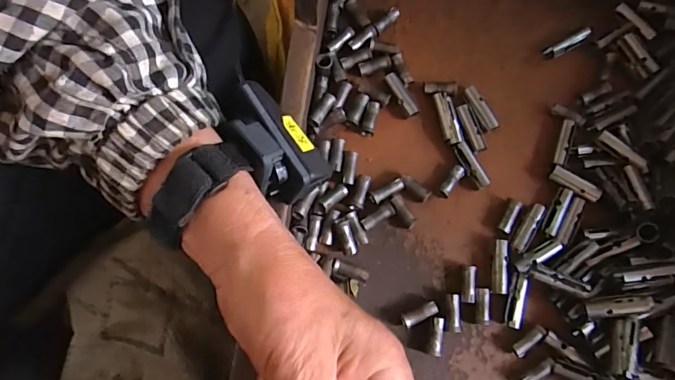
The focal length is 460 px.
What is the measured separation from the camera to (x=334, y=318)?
20.7 centimetres

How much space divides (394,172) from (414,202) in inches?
1.03

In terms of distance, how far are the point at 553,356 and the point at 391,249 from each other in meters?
0.126

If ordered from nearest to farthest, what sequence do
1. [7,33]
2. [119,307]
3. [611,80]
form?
1. [7,33]
2. [119,307]
3. [611,80]

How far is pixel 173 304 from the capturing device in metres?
0.313

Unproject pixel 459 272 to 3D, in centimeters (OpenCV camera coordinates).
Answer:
(8.5, 5.7, 32.0)

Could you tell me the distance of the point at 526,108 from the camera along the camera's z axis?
358mm

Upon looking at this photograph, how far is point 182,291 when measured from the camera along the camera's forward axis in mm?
316

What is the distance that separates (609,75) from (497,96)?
8.5 cm

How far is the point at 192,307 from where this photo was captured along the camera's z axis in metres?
0.315

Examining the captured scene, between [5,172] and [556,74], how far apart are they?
407 mm

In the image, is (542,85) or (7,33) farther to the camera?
(542,85)

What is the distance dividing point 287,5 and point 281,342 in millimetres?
284

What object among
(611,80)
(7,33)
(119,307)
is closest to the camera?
(7,33)

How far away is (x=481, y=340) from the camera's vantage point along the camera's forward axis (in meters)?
0.315

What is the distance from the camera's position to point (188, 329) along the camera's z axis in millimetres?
310

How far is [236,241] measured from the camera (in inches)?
8.49

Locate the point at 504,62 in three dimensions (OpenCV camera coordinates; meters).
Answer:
(0.131, -0.100, 0.364)

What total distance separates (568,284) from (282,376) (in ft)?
0.679

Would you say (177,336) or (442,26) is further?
(442,26)

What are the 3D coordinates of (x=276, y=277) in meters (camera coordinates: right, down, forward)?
(-0.027, 0.039, 0.205)

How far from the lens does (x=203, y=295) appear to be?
0.319 metres

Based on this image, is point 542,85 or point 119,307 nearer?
point 119,307
